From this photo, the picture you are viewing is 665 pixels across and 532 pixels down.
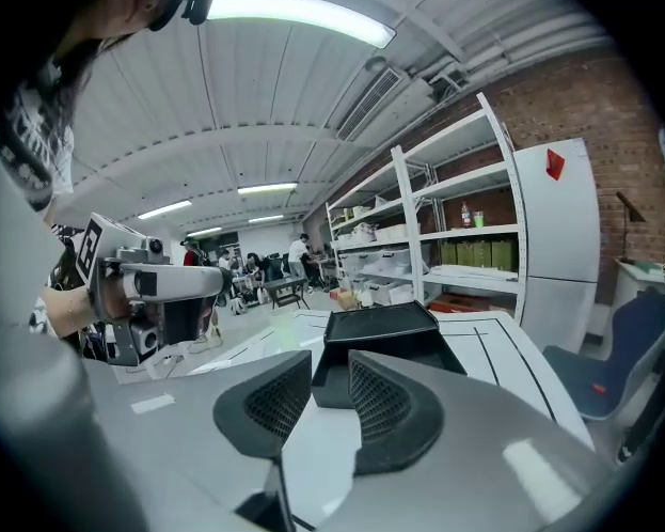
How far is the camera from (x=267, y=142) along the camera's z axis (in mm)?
2079

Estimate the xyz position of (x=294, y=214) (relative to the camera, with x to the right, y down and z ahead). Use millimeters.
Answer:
(-1235, -1673, 4989)

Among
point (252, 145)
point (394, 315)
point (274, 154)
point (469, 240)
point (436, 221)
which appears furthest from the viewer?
point (274, 154)

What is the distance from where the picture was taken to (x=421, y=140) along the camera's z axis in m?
1.718

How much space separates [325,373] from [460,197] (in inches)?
84.97

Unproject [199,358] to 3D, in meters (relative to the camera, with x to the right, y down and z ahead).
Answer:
(-1.754, 1.216, 1.573)

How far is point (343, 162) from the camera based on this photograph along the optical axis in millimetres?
3287

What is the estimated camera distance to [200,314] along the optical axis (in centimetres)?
14.0

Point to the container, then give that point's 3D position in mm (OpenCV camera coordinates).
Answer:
(378,332), at (99, 144, 326)

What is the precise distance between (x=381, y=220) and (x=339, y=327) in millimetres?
2772

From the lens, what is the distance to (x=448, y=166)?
1.504 m

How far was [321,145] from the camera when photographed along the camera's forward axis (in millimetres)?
2506

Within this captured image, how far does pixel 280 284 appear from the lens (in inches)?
90.83

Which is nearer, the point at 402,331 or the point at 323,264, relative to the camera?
the point at 402,331

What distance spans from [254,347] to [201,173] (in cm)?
341.9

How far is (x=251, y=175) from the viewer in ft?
9.705

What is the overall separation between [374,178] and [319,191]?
310.5cm

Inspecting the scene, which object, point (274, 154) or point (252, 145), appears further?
point (274, 154)
